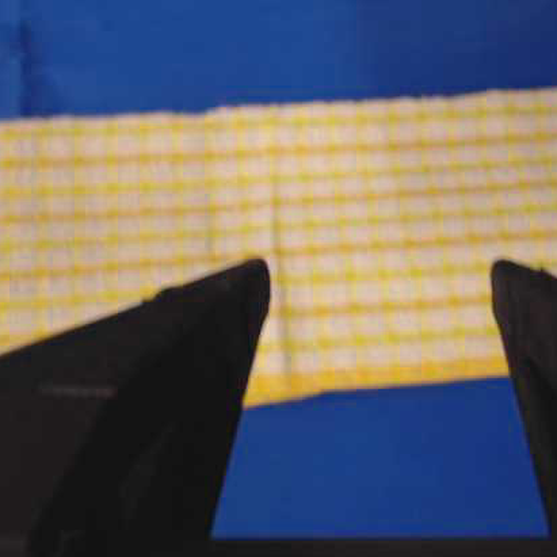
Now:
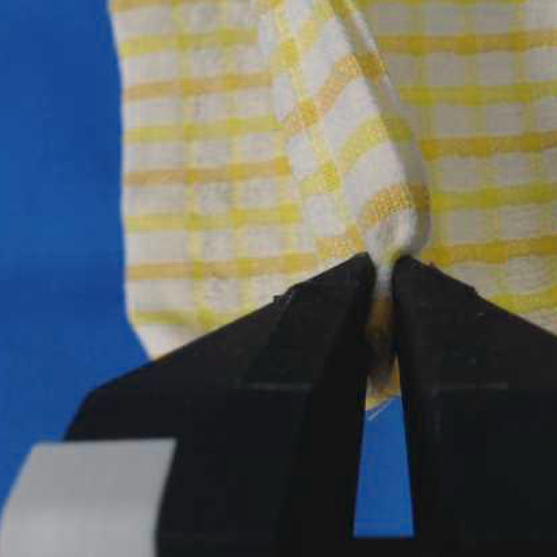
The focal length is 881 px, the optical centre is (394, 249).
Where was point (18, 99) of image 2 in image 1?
out of view
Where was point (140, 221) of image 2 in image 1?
out of view
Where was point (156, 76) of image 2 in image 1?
out of view
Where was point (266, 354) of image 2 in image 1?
on the gripper
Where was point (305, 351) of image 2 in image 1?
on the gripper
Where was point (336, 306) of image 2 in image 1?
on the gripper
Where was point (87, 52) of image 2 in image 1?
out of view
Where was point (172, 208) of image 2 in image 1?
out of view
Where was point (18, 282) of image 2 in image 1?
out of view
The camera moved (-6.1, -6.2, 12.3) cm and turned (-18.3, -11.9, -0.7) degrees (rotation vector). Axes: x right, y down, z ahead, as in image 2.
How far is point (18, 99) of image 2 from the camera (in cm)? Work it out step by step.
In image 1: out of view, so can't triangulate
Estimated depth ≈ 26.7 cm
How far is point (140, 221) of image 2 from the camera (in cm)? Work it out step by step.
In image 1: out of view, so can't triangulate
Estimated depth ≈ 23.6 cm
